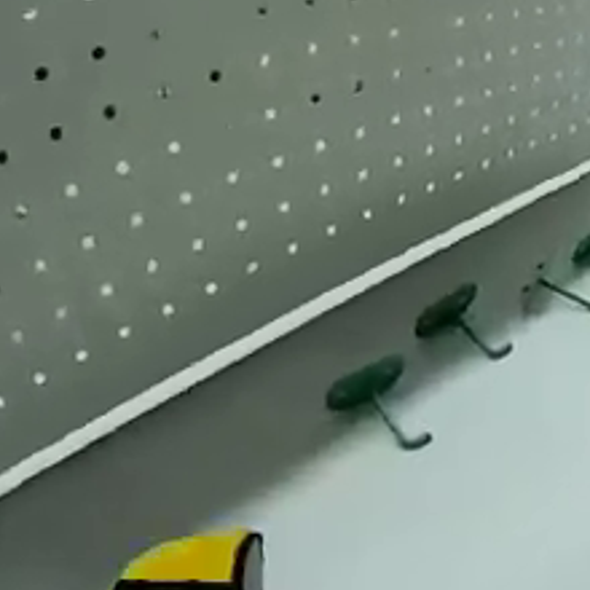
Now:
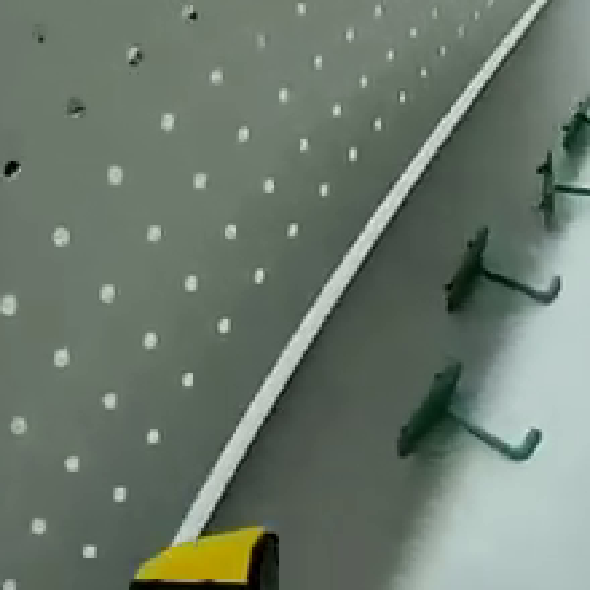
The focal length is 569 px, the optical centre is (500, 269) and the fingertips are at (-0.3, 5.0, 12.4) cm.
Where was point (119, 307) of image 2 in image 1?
[140, 233]
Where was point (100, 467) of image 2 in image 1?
[76, 330]
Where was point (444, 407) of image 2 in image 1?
[373, 393]
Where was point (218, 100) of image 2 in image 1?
[268, 130]
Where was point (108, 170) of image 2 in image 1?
[170, 142]
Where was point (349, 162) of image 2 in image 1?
[363, 218]
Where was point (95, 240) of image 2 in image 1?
[143, 182]
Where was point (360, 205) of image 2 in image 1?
[363, 256]
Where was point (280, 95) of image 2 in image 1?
[319, 144]
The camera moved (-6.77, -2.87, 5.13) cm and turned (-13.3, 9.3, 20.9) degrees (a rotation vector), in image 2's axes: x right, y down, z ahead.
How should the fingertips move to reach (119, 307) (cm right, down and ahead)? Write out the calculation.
Same point in image 1: (140, 233)
Lens distortion: too large to triangulate
Estimated depth ≈ 15.2 cm
Right of the camera ≈ -12.2 cm
Down from the camera ≈ 1.2 cm
Offset = (right, down, depth) − fingertips = (-12.2, 1.2, 15.2) − (-0.3, 5.0, 12.4) = (-11.9, -3.8, 2.8) cm
Would closing now pinch that exact spot? no
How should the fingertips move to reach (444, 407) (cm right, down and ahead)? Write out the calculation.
Same point in image 1: (373, 393)
Lens distortion: small
With the camera's turn undone = (373, 393) rotated by (13.3, -9.3, -20.9) degrees = (310, 318)
Shift in x = 310 − 444 = -134 px
Pixels from centre = 310 − 500 = -190 px
Depth = (focal length × move right − pixels from centre × move ahead) ÷ shift = (569 × (-6.77) − (-190) × 5.13) ÷ (-134) = (-3852.13 − (-974.7)) ÷ (-134) = -2877.43 ÷ (-134) = 21.5 cm
Right of the camera ≈ -2.2 cm
Down from the camera ≈ 5.4 cm
Offset = (right, down, depth) − fingertips = (-2.2, 5.4, 21.5) − (-0.3, 5.0, 12.4) = (-1.9, 0.4, 9.1) cm
Would closing now pinch that exact spot? no
